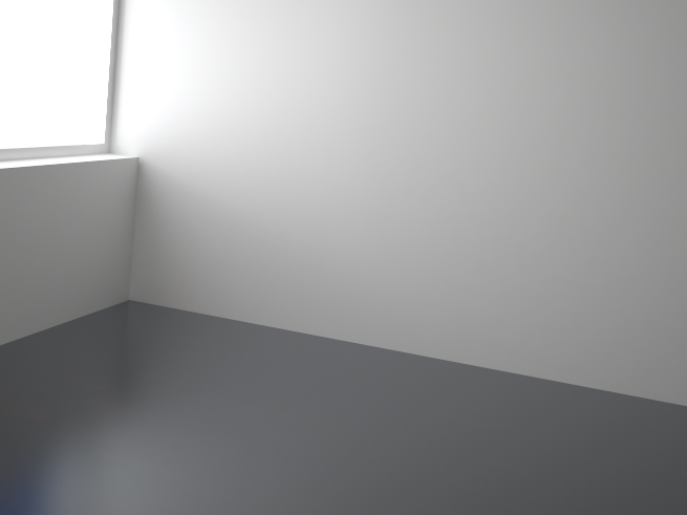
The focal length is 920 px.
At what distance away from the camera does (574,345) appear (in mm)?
4783

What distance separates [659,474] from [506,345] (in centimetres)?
127

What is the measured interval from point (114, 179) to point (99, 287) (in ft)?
2.04

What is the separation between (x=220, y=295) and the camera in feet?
17.7

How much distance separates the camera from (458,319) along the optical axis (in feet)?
16.3

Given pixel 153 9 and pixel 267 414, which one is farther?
pixel 153 9

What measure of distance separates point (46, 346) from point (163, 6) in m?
2.05

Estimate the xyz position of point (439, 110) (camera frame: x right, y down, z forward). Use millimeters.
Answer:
(505, -771, 4819)

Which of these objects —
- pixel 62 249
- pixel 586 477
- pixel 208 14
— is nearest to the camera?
pixel 586 477

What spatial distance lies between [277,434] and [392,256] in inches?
61.3

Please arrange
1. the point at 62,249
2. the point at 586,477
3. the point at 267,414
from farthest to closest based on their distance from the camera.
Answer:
1. the point at 62,249
2. the point at 267,414
3. the point at 586,477

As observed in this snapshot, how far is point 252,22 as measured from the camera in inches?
200

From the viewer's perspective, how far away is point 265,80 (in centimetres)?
510

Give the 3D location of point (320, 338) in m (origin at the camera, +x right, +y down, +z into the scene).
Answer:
(-0.13, 0.45, 5.18)

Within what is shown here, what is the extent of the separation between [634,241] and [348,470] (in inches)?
79.2

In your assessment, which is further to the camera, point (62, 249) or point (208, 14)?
point (208, 14)

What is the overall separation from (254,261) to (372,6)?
1.57 m

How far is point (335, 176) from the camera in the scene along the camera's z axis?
5.05 m

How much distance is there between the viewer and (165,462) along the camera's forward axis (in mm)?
3373

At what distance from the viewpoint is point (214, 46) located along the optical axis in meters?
5.17

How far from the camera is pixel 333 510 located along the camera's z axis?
314cm

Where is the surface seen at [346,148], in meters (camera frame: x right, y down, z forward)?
(0.02, -0.60, 5.01)

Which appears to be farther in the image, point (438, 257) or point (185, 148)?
point (185, 148)
